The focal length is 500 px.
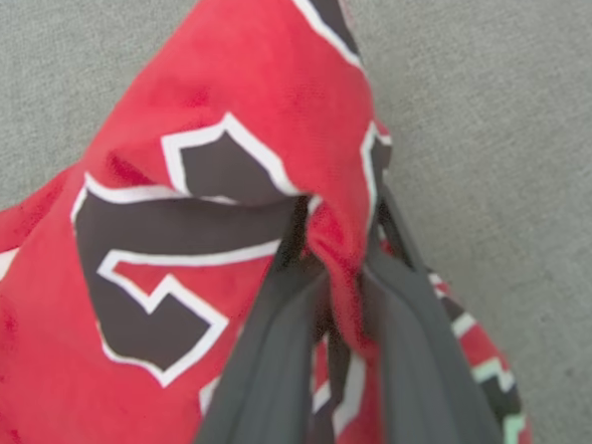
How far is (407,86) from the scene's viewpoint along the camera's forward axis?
20.4 centimetres

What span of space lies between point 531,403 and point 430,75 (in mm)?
132

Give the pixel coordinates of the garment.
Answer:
[221, 141]

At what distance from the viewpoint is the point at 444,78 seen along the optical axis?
0.667 ft

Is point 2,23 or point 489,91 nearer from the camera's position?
point 489,91

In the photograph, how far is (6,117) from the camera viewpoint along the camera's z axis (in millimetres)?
229

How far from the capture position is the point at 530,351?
0.174 m

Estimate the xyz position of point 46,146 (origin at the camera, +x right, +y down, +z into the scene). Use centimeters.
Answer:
(-10.8, -3.3, 22.0)

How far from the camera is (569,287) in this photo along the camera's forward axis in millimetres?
177

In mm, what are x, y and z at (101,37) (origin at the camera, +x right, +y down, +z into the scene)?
(-93, -88, 235)

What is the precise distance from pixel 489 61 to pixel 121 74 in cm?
16.6

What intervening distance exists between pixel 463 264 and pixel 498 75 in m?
0.085

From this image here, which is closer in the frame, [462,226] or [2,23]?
[462,226]

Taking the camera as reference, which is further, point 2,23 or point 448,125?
point 2,23

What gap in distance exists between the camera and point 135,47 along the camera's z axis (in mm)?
229

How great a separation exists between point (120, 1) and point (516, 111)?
0.195 m

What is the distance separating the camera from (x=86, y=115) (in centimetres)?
22.2

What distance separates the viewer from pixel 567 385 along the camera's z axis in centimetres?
17.1
